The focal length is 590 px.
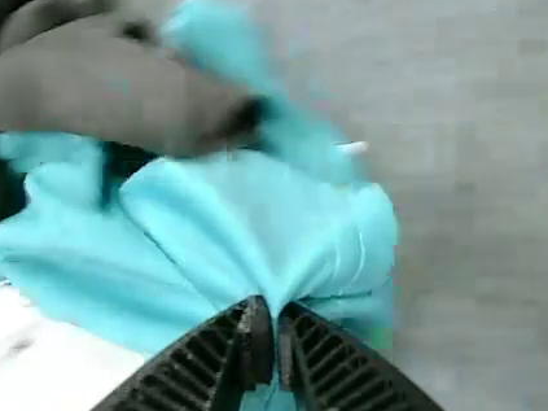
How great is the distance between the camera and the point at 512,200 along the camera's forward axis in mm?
244

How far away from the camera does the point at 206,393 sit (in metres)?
0.096

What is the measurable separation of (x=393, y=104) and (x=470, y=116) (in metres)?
0.033

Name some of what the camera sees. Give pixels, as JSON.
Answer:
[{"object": "teal shirt", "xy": [245, 224]}]

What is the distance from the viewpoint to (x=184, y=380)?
0.326 feet

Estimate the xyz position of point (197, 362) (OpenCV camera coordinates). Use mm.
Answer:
(-13, 28, 104)

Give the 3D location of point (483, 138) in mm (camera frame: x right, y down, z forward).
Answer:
(89, -29, 248)

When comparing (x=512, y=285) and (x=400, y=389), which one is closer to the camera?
(x=400, y=389)

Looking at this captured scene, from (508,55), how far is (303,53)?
0.088 meters

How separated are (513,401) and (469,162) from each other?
0.099 meters

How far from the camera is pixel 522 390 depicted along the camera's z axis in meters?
0.233

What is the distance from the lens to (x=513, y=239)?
241 mm

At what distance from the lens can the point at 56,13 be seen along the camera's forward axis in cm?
25.6

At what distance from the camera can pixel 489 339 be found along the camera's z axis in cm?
23.7

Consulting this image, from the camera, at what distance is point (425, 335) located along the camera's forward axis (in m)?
0.239

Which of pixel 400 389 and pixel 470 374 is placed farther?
pixel 470 374
